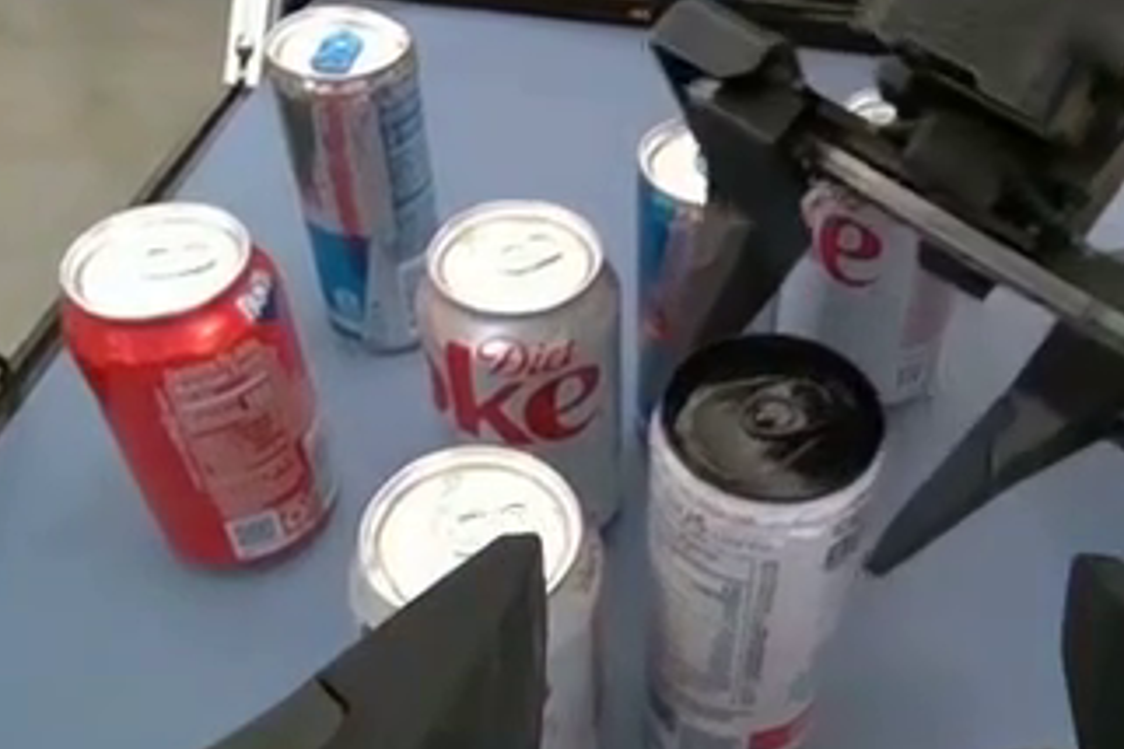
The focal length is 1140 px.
Would a coin placed midway between the silver can at (516, 288) and the red can at (176, 302) be on the left of the red can at (176, 302) in the photo?
no
To widen the gap between the silver can at (516, 288) and the blue-and-silver can at (337, 47), which way in the picture should the silver can at (516, 288) be slid, left or right?
right
If the camera had to face away from the red can at (176, 302), which way would it rotate, right or left?
right
